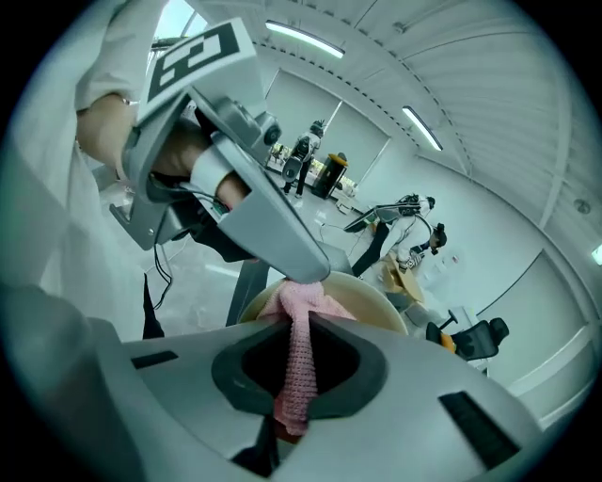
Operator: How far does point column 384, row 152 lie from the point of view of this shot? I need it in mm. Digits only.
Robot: 3414
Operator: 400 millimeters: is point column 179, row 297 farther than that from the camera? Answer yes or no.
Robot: Yes.
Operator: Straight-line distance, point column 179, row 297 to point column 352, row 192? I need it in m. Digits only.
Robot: 4.569
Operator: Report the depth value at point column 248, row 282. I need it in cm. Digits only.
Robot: 38.0
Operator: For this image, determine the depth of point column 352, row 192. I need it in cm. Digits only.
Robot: 414.8
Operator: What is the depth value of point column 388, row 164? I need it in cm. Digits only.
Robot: 359.5
